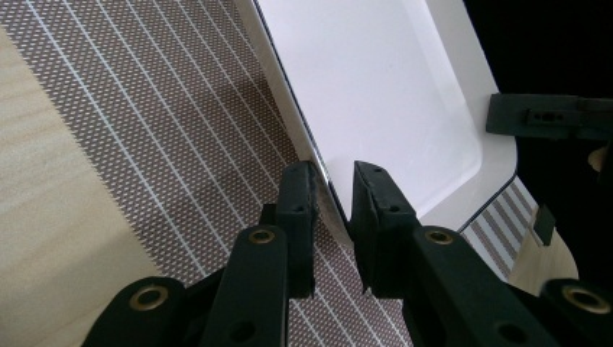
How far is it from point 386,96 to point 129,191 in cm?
13.0

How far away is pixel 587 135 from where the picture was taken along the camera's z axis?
0.501 ft

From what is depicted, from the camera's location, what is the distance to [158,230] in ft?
0.40

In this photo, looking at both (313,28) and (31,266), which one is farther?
(313,28)

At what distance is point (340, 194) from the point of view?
0.13 metres

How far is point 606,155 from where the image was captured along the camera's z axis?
0.18 m

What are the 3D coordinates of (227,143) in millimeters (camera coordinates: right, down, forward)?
(-38, -14, 152)

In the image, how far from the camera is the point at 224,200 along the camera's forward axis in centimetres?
14.0

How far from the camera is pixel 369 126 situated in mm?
156

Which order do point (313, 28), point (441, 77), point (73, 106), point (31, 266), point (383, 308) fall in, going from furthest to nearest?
point (441, 77) → point (383, 308) → point (313, 28) → point (73, 106) → point (31, 266)

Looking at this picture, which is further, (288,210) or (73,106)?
(73,106)

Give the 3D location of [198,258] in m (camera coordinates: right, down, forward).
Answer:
(-0.043, 0.034, 0.126)

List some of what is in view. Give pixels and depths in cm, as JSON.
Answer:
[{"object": "tray", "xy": [392, 96], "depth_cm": 17.0}]

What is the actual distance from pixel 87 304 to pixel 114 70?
95 millimetres

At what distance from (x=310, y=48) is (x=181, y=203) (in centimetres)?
8.7

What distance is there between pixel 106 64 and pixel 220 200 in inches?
3.02

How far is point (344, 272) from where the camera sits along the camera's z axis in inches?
6.27

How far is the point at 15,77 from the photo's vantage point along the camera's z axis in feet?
0.38
